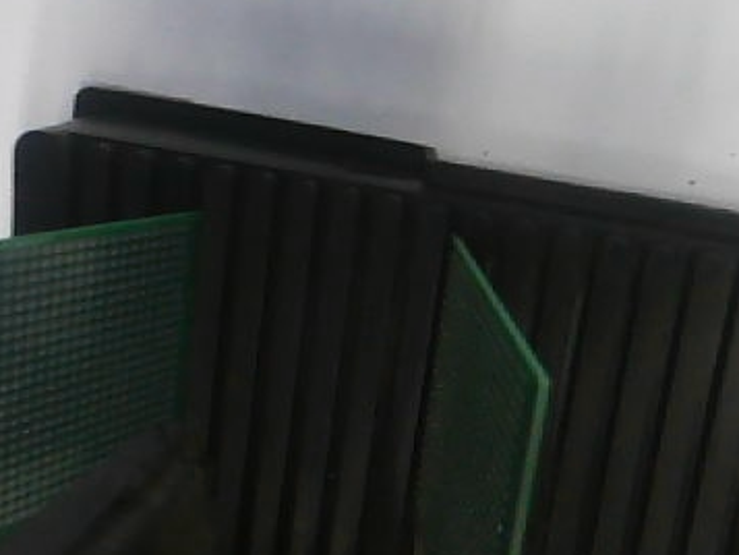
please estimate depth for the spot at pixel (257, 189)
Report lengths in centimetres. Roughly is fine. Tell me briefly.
Somewhere near 22 centimeters.
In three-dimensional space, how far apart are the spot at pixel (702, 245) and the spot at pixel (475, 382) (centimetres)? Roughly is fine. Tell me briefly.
approx 6 centimeters
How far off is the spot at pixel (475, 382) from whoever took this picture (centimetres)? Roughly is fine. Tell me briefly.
It's 17 centimeters away.
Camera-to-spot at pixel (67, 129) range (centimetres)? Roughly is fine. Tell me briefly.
I'd say 23 centimeters.
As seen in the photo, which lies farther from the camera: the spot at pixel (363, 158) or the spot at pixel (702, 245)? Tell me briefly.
I think the spot at pixel (363, 158).
